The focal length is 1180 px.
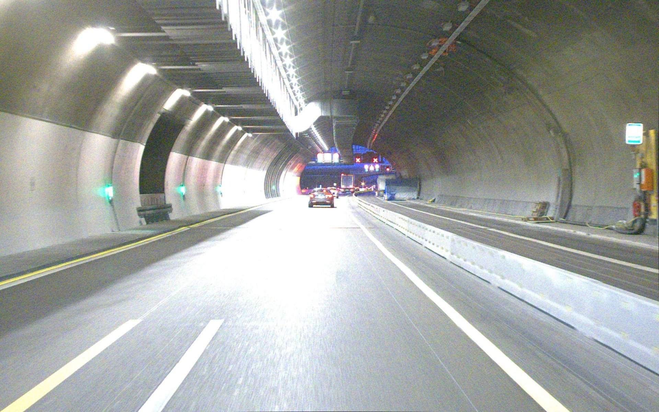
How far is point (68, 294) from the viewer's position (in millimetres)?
16433

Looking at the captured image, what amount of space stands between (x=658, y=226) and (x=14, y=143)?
19517 millimetres

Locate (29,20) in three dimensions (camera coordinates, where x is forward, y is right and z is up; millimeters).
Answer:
(21915, -5553, 3357)

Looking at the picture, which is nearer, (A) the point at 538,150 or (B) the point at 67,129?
(B) the point at 67,129

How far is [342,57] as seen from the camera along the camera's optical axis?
61.1 m

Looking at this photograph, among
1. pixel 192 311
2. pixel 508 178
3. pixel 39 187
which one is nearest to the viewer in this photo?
pixel 192 311

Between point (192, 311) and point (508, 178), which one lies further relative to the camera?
point (508, 178)

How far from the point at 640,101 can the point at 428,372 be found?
27615 millimetres

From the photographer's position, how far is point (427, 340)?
11.6 meters

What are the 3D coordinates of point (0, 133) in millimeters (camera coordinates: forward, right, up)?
(23844, -6636, 1370)

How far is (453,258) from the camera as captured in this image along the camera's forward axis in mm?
25080

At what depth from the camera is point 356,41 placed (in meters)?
54.2

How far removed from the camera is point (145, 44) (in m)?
31.6

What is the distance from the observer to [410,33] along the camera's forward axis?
167 feet

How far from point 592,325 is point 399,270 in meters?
9.52

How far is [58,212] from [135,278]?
10.5 m

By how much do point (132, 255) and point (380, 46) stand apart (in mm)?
32652

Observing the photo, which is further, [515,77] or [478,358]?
[515,77]

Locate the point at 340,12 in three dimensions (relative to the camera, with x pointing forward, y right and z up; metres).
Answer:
(44.33, 0.49, 7.10)

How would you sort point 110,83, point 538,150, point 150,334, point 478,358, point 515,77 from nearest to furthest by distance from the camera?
point 478,358 < point 150,334 < point 110,83 < point 515,77 < point 538,150

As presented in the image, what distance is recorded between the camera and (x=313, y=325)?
42.3 ft

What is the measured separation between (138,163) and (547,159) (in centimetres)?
2135

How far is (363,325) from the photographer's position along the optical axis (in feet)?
41.9
